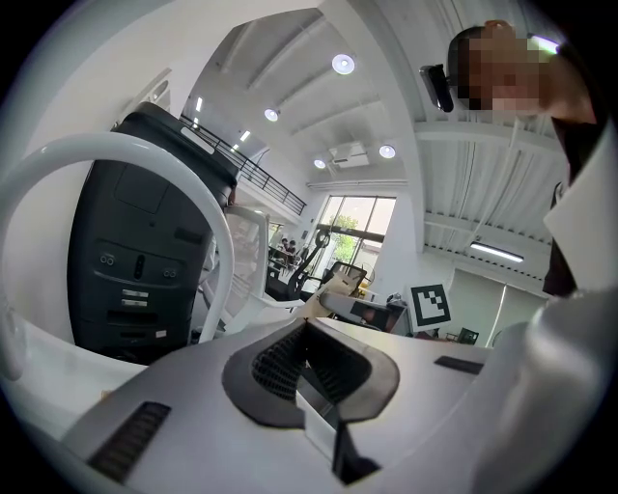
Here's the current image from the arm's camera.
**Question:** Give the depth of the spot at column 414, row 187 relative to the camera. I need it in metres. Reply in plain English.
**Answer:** The depth is 1.69 metres.

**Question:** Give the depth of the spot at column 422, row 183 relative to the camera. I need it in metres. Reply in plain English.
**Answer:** The depth is 1.57 metres.

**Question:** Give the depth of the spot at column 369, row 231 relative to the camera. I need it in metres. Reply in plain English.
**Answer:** The depth is 4.71 metres.

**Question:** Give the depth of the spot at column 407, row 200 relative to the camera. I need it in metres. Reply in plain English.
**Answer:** The depth is 4.02 metres.

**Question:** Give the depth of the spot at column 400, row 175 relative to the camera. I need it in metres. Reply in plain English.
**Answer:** The depth is 3.89 metres.

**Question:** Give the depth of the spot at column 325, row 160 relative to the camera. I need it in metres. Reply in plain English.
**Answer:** The depth is 5.22 metres.

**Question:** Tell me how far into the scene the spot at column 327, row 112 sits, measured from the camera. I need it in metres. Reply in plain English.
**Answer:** 3.47 metres, roughly.

